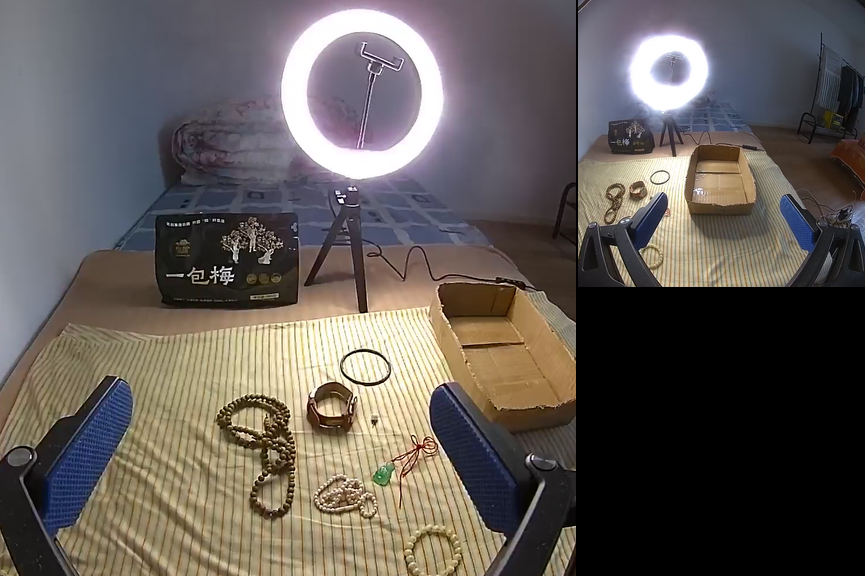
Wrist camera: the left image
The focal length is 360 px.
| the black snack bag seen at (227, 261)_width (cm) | 15.3 |
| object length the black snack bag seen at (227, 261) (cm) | 23.8 |
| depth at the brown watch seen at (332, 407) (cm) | 41.0 |
